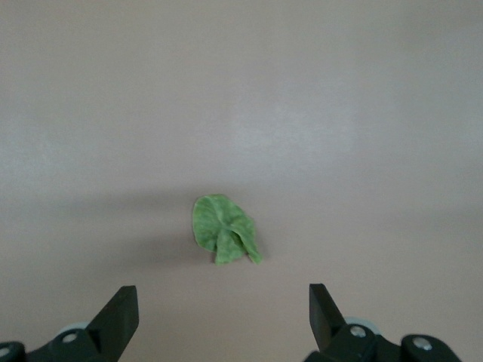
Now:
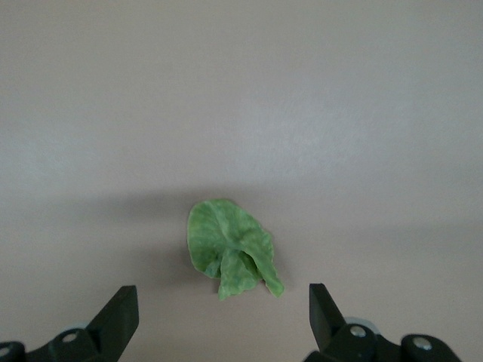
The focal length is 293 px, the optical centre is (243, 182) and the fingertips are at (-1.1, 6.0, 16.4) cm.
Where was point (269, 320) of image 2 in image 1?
[251, 282]
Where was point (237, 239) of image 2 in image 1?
[229, 223]
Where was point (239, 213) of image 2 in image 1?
[230, 204]
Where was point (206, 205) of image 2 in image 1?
[206, 199]
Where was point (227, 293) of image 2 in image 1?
[221, 261]
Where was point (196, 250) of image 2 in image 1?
[199, 231]
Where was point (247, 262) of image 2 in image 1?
[235, 239]
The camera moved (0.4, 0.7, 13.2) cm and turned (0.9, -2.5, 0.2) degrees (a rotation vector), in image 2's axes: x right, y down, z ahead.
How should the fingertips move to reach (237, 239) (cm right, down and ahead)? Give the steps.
Same point in image 1: (229, 223)
Lens distortion: small, but the parallax is too slight for a reliable depth
Depth by eye ≈ 33.8 cm
Right of the camera = (x − centre x) × depth ÷ focal length = (237 − 243) × 33.8 ÷ 293 = -0.7 cm
Down from the camera = (y − centre y) × depth ÷ focal length = (239 − 182) × 33.8 ÷ 293 = 6.6 cm
Offset = (right, down, depth) − fingertips = (-0.7, 6.6, 33.8) − (-1.1, 6.0, 16.4) = (0.4, 0.6, 17.4) cm
Between the fingers? no
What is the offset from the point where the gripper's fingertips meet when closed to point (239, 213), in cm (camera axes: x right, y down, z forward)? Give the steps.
Same point in image 1: (230, 204)
Lens distortion: small
Corrected for the turn = (230, 204) rotated by (-0.9, 2.5, -0.2) degrees = (243, 209)
Disparity in x = 243 − 239 = 4 px, too small to triangulate
Depth by eye ≈ 34.1 cm
Right of the camera = (x − centre x) × depth ÷ focal length = (239 − 243) × 34.1 ÷ 293 = -0.5 cm
Down from the camera = (y − centre y) × depth ÷ focal length = (213 − 182) × 34.1 ÷ 293 = 3.6 cm
Offset = (right, down, depth) − fingertips = (-0.5, 3.6, 34.1) − (-1.1, 6.0, 16.4) = (0.6, -2.4, 17.7) cm
Between the fingers? no
